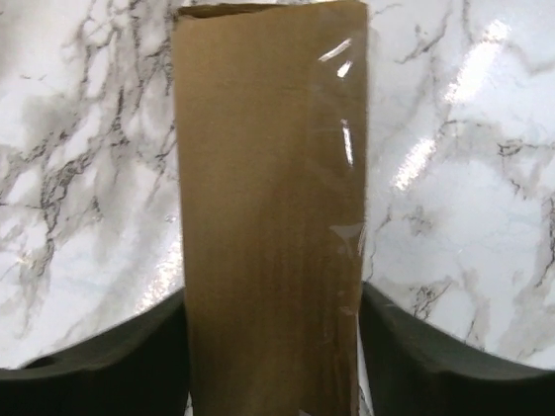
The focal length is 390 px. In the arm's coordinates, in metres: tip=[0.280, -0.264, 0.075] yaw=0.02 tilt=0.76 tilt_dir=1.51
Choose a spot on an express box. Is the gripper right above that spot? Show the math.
Express box: pixel (269, 248)
Where the gripper would land: (279, 290)
Error right in the picture ≈ -0.004 m
Error up in the picture ≈ 0.022 m
Picture right, in the arm's axes = (cos(yaw), sin(yaw)) = (cos(0.02), sin(0.02)) = (1.000, 0.020)
Picture up, in the arm's axes = (-sin(yaw), cos(yaw)) = (-0.020, 1.000)
Move = error right · picture right + error up · picture up = -0.004 · (1.000, 0.020) + 0.022 · (-0.020, 1.000) = (-0.004, 0.022) m
New position = tip + move = (0.280, -0.264) + (-0.004, 0.022) = (0.276, -0.242) m
Distance to move = √((-0.004)² + 0.022²) = 0.022 m
Lined up (within 0.02 m)? 0.022 ≥ 0.02, so no
